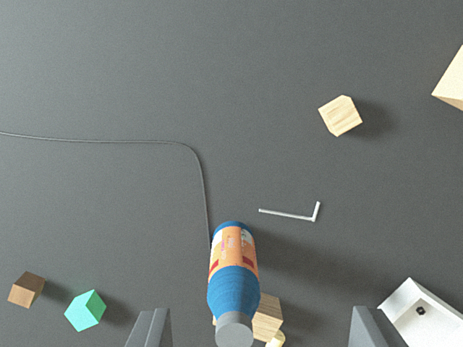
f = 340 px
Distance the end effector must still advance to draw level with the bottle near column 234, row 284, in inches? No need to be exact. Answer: 6 in
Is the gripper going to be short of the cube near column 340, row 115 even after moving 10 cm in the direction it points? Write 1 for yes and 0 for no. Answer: 1
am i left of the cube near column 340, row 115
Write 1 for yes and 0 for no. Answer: 1
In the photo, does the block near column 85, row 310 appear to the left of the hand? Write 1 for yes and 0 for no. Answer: 1
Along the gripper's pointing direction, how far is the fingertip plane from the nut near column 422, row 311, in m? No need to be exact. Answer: 0.26 m
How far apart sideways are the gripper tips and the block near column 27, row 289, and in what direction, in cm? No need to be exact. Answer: left: 25 cm
